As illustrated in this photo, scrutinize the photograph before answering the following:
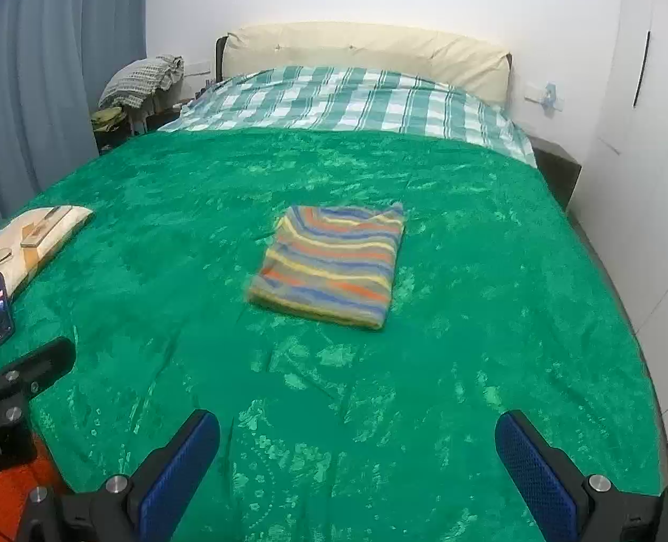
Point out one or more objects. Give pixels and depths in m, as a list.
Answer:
- striped garment (329, 265): 0.529 m
- green bedspread (484, 325): 0.441 m

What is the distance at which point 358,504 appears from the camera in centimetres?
25.6

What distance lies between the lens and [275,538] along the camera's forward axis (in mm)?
228

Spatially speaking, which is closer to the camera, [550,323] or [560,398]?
[560,398]

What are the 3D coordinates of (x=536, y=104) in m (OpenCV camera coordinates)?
(1.391, -1.244, 1.756)

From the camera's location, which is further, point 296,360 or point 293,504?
point 296,360

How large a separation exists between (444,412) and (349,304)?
0.655 ft

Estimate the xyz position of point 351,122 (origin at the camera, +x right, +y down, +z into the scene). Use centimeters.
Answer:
(6.7, -66.5, 133.9)

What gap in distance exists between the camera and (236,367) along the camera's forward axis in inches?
14.88

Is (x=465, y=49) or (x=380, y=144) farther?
(x=465, y=49)

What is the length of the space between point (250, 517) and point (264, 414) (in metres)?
0.119

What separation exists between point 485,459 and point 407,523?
0.375 ft

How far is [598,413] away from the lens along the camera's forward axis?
1.023 feet

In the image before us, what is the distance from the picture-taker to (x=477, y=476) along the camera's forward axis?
10.62 inches

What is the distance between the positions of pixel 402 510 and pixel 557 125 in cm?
253.8

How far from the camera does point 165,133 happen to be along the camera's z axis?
1.366 meters

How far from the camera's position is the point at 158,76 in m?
1.920

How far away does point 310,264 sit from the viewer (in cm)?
52.9
